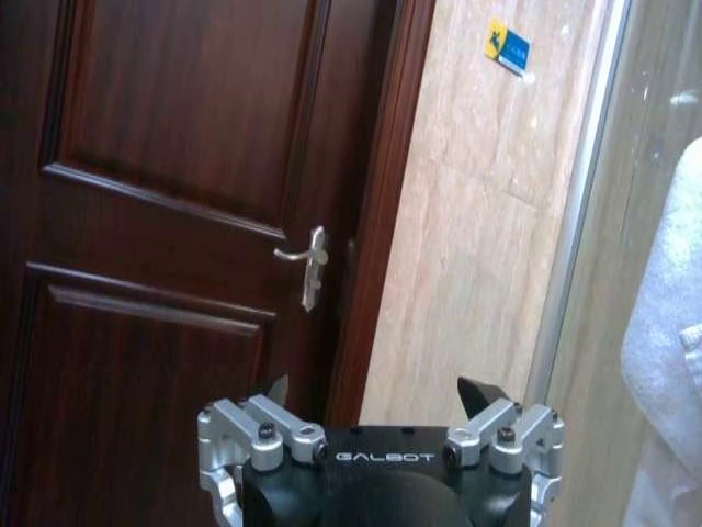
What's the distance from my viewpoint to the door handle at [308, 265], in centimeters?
86.4 cm

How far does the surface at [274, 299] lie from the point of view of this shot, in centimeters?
85.6 cm

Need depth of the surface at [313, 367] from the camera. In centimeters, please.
90.2 cm

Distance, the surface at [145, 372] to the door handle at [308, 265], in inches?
15.7 in

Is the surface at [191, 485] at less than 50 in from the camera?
Yes

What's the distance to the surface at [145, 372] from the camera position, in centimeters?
78.0 cm

